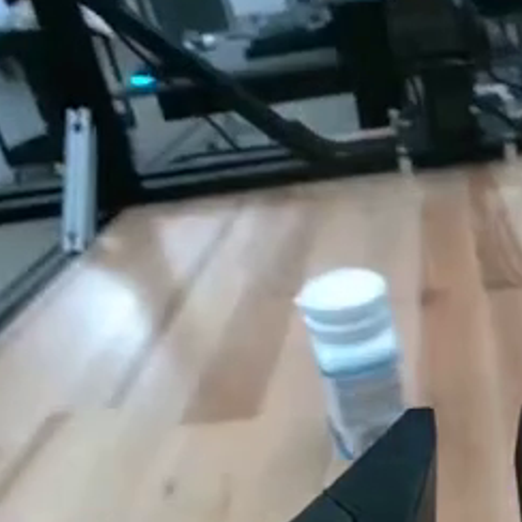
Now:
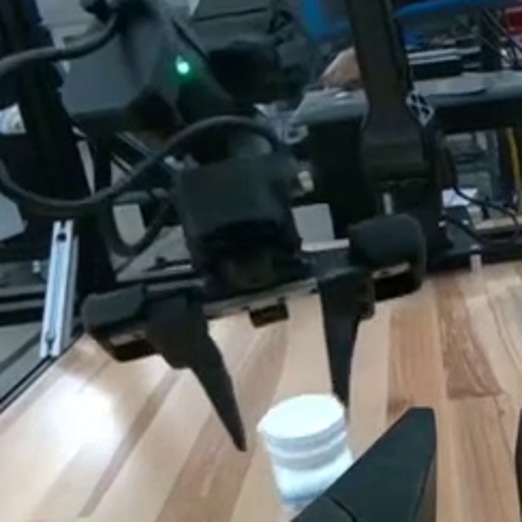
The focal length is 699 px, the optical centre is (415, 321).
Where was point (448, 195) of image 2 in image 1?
[481, 81]
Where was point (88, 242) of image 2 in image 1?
[107, 134]
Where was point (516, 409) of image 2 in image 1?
out of view
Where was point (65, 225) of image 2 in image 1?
[79, 113]
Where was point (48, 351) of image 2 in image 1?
[71, 246]
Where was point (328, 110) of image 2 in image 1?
out of view
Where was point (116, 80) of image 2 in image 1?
moved
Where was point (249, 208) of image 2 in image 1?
moved
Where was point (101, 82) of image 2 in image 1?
moved
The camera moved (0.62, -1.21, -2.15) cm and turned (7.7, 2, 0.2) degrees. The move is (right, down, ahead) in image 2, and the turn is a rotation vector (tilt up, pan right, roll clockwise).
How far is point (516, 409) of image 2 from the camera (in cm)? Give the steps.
Same point in image 1: out of view, so can't triangulate
Estimated depth ≈ 46.5 cm
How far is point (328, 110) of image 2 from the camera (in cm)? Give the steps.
Same point in image 1: out of view, so can't triangulate
Estimated depth ≈ 105.7 cm
